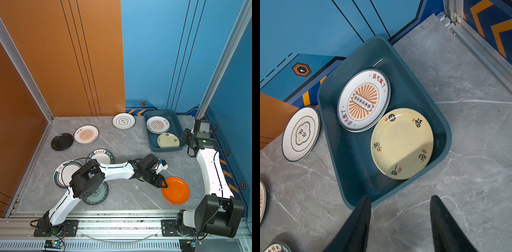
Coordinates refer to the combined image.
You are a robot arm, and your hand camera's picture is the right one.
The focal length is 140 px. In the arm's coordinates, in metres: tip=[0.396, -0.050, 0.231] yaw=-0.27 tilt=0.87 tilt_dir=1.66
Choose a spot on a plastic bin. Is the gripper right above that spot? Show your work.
Plastic bin: pixel (355, 174)
Where the gripper would land: (442, 185)
Gap right in the image ≈ -0.198 m
Gap up in the image ≈ 0.020 m
Image right, in the arm's axes = (cos(yaw), sin(yaw)) = (cos(-0.27), sin(-0.27)) = (0.964, -0.267)
Image up, in the arm's axes = (-sin(yaw), cos(yaw)) = (0.267, 0.964)
Move = gap right · image right + gap up · image up = -0.198 · (0.964, -0.267) + 0.020 · (0.267, 0.964) = (-0.186, 0.072) m
Goal = tip + move = (0.396, -0.050) + (-0.186, 0.072) = (0.210, 0.022) m
Distance to move = √((-0.186)² + 0.072²) = 0.199 m
Lined up (within 0.02 m)? 0.199 ≥ 0.02, so no
